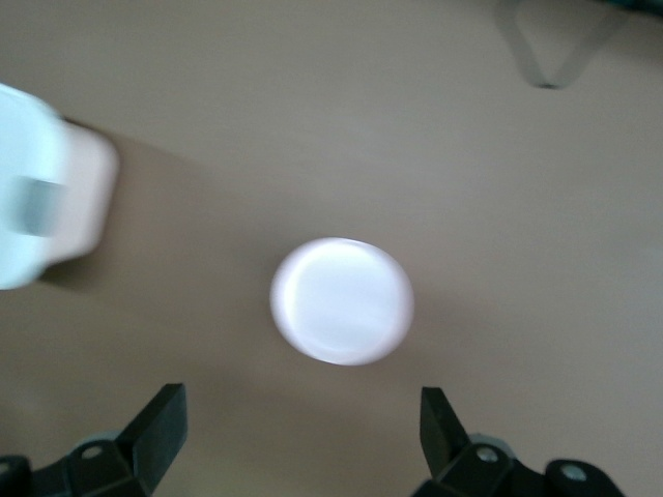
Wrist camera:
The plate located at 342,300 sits 59.4 centimeters from the camera.
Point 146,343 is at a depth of 63.6 centimeters.
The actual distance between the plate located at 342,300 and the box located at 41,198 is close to 39.8 centimeters.
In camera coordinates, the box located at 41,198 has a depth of 45.8 centimeters.
